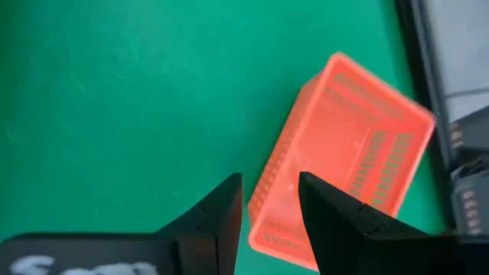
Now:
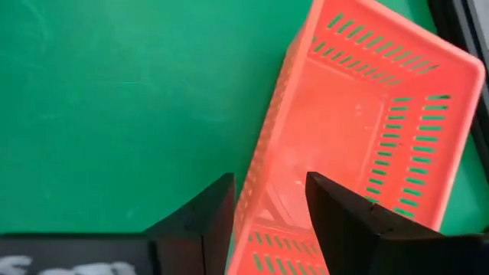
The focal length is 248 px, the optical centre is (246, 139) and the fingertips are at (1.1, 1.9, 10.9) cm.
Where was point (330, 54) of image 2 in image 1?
[336, 98]
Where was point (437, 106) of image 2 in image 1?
[400, 144]
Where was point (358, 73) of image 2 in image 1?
[353, 112]
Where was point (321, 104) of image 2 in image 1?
[323, 130]
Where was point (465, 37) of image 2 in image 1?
[431, 97]
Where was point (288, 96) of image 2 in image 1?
[302, 125]
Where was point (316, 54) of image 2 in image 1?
[326, 96]
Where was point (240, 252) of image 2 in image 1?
[255, 231]
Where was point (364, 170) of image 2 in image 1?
[349, 176]
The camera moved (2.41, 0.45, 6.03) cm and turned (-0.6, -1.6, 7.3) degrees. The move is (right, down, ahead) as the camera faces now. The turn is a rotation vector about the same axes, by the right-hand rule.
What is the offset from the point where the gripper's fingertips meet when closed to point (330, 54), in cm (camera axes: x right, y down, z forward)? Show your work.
In image 1: (336, 98)
Lens distortion: small
Without the rotation = (336, 98) rotated by (0.6, 1.6, -7.3) degrees = (338, 83)
Shift in y = 83 - 54 = 29 px
Pixels from centre = 83 - 139 = -56 px
Depth = (focal length · move down - pixels from centre · move ahead) / shift = (248 · 0.45 - (-56) · 6.03) / 29 = (111.6 - (-337.68)) / 29 = 449.28 / 29 = 15.5 cm
Right of the camera = (x - centre x) · depth / focal length = (330 - 246) · 15.5 / 248 = 5.2 cm
Down from the camera = (y - centre y) · depth / focal length = (54 - 139) · 15.5 / 248 = -5.3 cm
From the fingertips = (right, down, depth) - fingertips = (5.2, -5.3, 15.5) - (1.1, 1.9, 10.9) = (4.1, -7.2, 4.6) cm
Is that point where the fingertips would close? no
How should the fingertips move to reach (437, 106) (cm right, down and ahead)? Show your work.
In image 1: (400, 144)
Lens distortion: small
Without the rotation = (400, 144) rotated by (0.6, 1.6, -7.3) degrees = (409, 121)
Shift in x = 409 - 437 = -28 px
Pixels from centre = 409 - 246 = 163 px
Depth = (focal length · move right - pixels from centre · move ahead) / shift = (248 · 2.41 - 163 · 6.03) / (-28) = (597.68 - 982.89) / (-28) = -385.21 / (-28) = 13.8 cm
Right of the camera ≈ 10.8 cm
Down from the camera ≈ -1.8 cm
From the fingertips = (right, down, depth) - fingertips = (10.8, -1.8, 13.8) - (1.1, 1.9, 10.9) = (9.7, -3.7, 2.9) cm
Is that point where the fingertips would close? no
